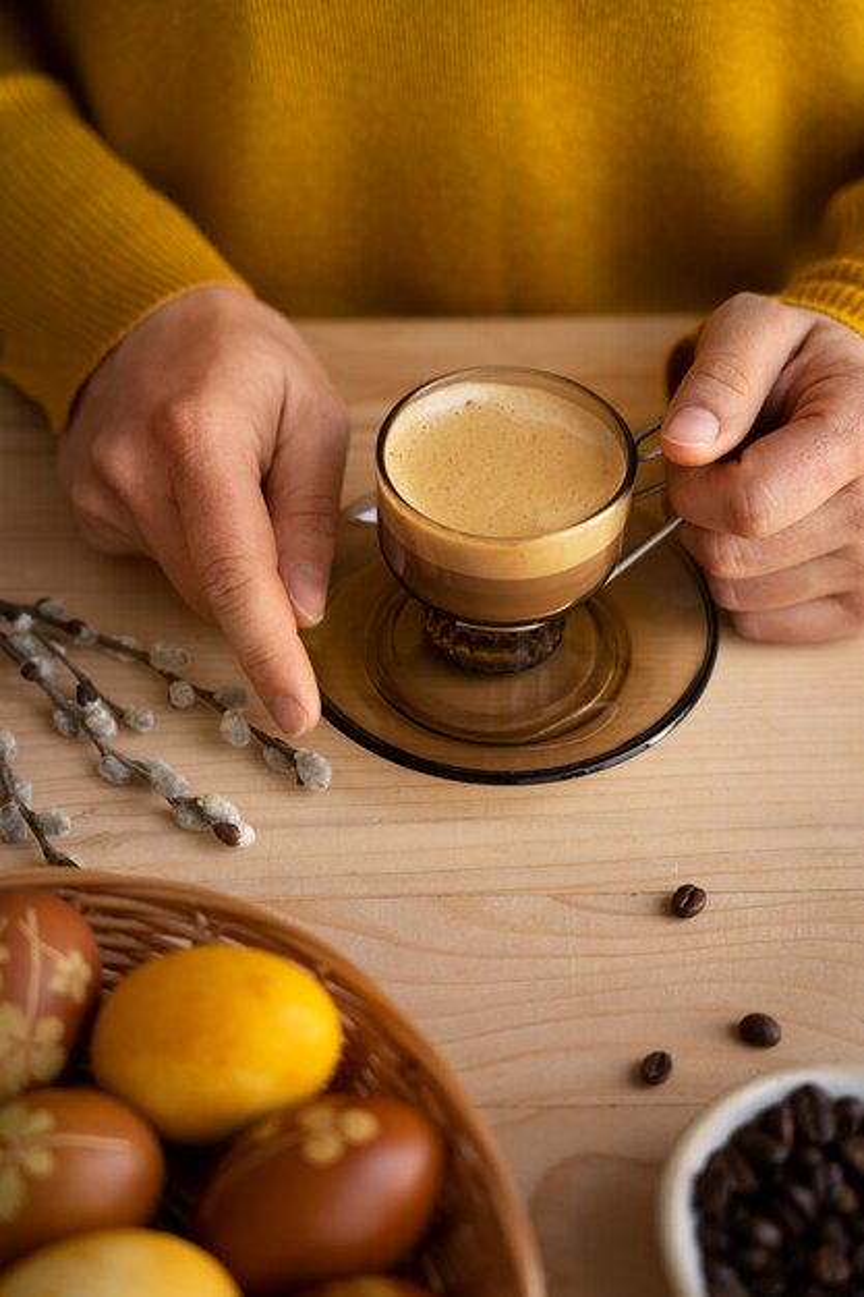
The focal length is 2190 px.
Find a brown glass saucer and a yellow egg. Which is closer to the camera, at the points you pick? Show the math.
Brown glass saucer: pixel (531, 707), depth ≈ 63.6 cm
Yellow egg: pixel (214, 1039), depth ≈ 50.0 cm
Compare the depths: 50.0 < 63.6
Closer to the camera: yellow egg
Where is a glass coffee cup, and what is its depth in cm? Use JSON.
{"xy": [506, 508], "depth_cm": 60.7}
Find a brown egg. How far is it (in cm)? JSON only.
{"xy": [322, 1192], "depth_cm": 48.0}
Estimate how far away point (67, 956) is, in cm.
51.6
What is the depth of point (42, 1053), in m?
0.511
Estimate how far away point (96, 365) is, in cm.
69.7
